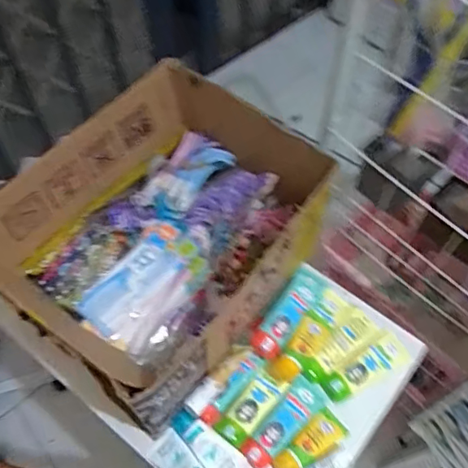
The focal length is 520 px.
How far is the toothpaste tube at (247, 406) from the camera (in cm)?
74.9
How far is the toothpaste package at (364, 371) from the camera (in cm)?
78.4
